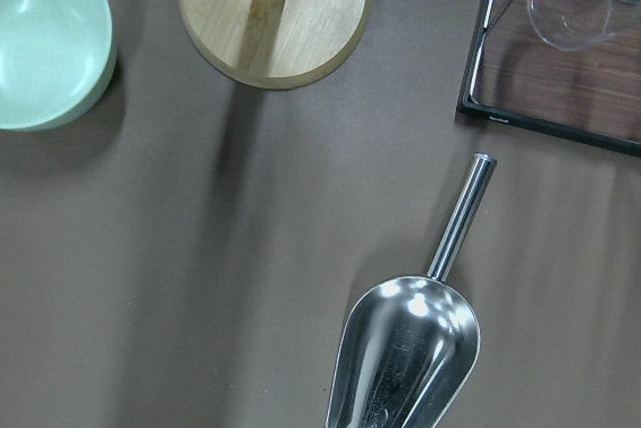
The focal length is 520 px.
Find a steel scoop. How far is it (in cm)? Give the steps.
Location: (405, 363)
Edges: (384, 281), (480, 337)
Size in the image = sqrt((480 - 384)^2 + (337 - 281)^2) = 111 px
Real size ≈ 7.9 cm
Depth = focal length * real size / size in the image = 520 * 7.9 / 111 = 37.0 cm
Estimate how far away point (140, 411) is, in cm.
40.5
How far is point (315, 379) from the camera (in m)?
0.412
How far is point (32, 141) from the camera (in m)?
0.403
